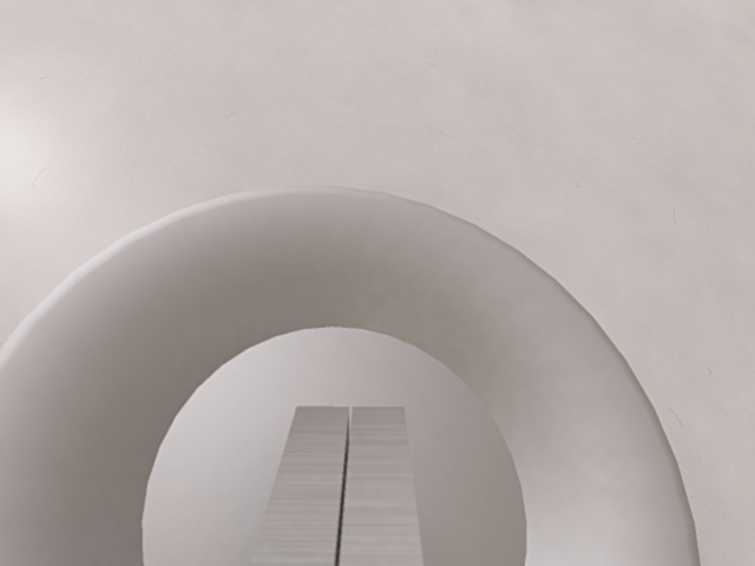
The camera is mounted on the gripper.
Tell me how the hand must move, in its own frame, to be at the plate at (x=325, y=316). 0.3in left, 0.8in up and 1.3in forward.
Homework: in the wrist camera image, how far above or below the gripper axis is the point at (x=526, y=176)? Shift 2.1in up to line up.
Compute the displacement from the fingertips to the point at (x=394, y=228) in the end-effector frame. 0.4in right, 1.7in up and 1.7in forward from the fingertips.
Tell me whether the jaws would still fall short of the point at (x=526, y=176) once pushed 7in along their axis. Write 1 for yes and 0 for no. 0
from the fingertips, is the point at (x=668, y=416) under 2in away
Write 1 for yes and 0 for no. 0
